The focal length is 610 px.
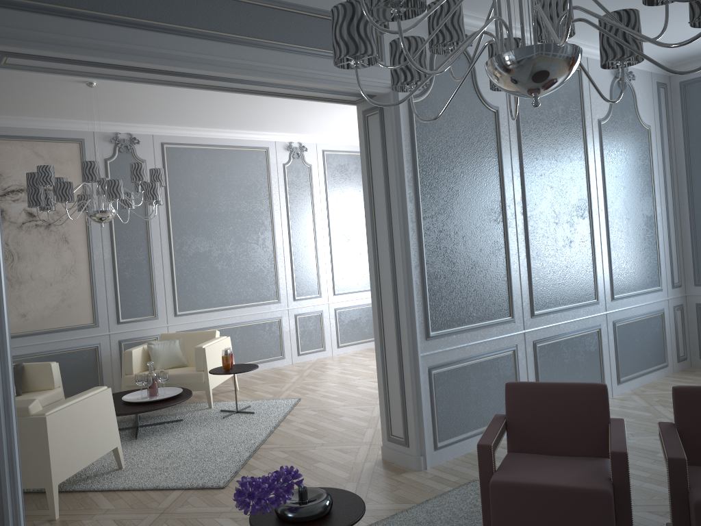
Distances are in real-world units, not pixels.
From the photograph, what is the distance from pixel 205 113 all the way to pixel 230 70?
3200 mm

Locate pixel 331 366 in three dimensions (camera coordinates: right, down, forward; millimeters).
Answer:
(-213, 1295, 6876)

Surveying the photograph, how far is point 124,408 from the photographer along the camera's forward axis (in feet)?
15.1

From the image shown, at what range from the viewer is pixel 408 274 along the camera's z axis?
3.53m

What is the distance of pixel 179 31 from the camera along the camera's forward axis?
273 cm

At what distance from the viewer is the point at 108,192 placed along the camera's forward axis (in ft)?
14.1

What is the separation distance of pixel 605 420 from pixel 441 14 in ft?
6.10

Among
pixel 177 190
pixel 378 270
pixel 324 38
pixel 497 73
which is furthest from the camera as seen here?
pixel 177 190

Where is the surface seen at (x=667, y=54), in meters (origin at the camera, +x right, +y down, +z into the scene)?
(2.68, -1.67, 5.13)

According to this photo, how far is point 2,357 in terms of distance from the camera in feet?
7.47

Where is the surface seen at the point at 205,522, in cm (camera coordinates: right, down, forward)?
(-73, 135, 304)

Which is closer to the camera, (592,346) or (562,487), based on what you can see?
(562,487)

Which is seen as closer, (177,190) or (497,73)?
(497,73)

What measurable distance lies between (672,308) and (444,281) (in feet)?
9.41

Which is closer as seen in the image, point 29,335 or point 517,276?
point 517,276

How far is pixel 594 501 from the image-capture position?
7.30 feet

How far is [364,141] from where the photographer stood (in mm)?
3700

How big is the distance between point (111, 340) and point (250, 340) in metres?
1.53

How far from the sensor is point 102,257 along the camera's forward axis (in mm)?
5988

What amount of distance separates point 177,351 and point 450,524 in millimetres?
3657

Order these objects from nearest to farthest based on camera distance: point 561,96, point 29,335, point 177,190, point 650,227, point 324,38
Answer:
point 324,38
point 561,96
point 650,227
point 29,335
point 177,190

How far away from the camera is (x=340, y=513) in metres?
2.11

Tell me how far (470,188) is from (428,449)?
162 cm
